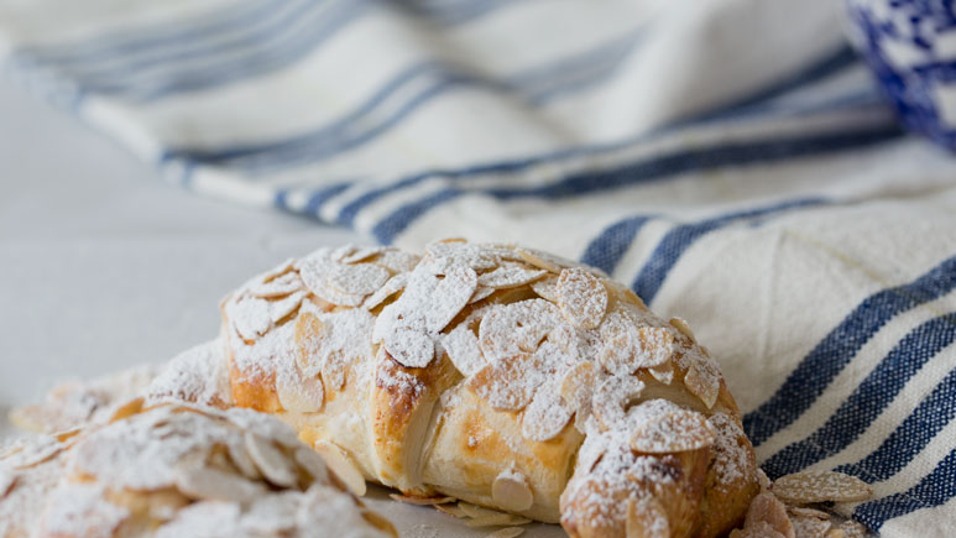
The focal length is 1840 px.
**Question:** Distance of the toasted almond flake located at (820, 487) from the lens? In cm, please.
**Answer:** 37.4

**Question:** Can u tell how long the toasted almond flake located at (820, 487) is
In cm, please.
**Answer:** 2.1

